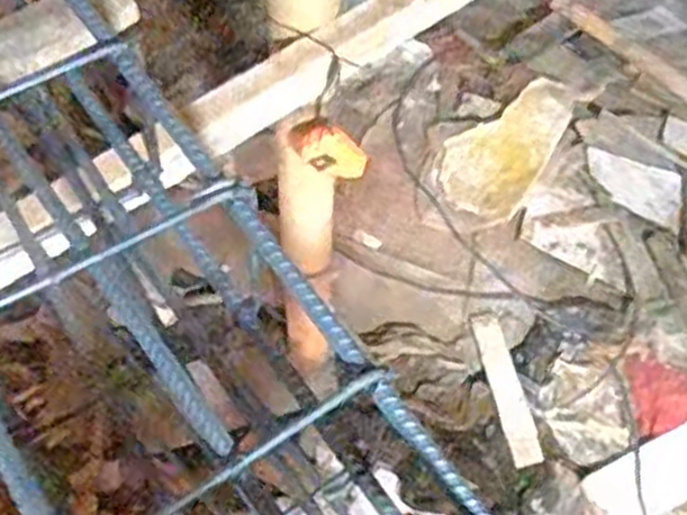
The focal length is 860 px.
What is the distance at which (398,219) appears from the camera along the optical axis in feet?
5.015

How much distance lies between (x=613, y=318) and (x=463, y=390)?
0.279m

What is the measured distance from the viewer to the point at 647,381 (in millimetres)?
1387

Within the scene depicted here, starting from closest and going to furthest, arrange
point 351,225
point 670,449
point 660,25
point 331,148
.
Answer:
1. point 331,148
2. point 670,449
3. point 351,225
4. point 660,25

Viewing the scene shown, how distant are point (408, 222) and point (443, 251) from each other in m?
0.082

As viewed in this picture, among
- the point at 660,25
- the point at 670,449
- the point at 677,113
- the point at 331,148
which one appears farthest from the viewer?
the point at 660,25

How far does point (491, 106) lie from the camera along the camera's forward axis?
5.201ft

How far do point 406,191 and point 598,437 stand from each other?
0.529 m

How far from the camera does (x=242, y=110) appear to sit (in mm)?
769

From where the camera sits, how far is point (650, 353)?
4.621ft

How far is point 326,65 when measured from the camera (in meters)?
0.809

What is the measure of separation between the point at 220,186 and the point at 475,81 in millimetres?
1150

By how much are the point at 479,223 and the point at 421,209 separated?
0.349 ft

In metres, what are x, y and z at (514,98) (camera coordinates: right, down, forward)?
(0.317, -0.295, 1.589)

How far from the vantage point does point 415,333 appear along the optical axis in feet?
4.846

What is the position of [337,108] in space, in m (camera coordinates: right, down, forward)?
(-0.010, -0.277, 1.601)

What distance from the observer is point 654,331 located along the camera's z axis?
56.43 inches

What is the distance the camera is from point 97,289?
64.4 cm

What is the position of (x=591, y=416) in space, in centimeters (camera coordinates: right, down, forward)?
(39.7, 25.4, 136.8)

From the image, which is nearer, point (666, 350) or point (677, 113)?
point (666, 350)

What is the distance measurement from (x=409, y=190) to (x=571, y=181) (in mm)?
301

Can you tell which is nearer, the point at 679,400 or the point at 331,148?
the point at 331,148

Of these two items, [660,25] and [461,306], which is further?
[660,25]
